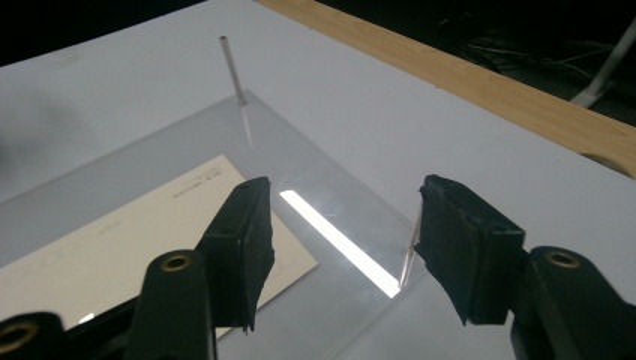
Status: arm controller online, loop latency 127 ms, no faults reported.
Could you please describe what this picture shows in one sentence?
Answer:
A dark two-fingered gripper is held over a pale table with a wooden edge, where a clear sheet with thin posts at its corners and a cream-coloured card can be seen.
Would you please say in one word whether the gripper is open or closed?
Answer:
Open.
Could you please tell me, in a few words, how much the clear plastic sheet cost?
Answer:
Sorry, the photo can't tell.
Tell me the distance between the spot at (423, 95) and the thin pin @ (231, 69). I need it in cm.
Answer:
18.7 cm
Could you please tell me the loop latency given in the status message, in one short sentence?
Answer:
The loop latency is 127 ms.
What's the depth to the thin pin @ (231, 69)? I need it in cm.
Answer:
30.0 cm
